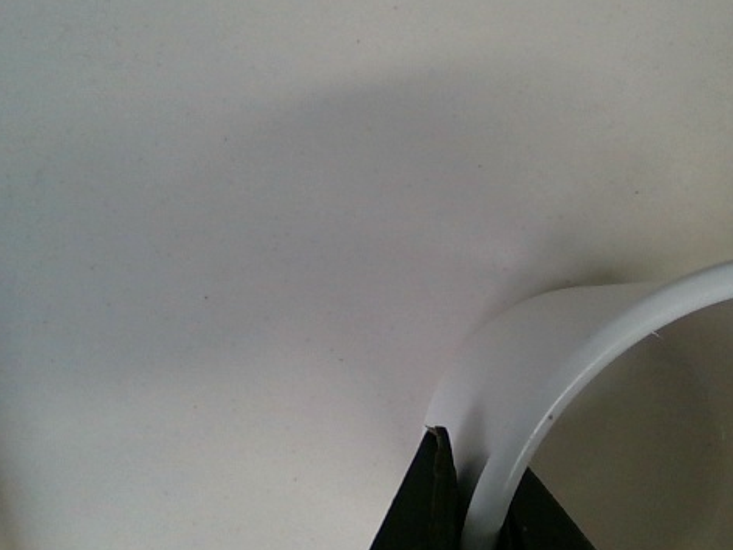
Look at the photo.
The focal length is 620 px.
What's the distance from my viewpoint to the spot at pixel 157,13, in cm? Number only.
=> 16.4
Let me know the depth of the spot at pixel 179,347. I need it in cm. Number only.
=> 15.7
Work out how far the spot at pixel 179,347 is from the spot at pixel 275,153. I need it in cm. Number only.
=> 5.5
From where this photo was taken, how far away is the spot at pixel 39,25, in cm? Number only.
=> 16.4
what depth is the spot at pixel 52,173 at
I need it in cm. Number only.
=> 16.1
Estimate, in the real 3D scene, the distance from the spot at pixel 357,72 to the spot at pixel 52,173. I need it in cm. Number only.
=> 8.1
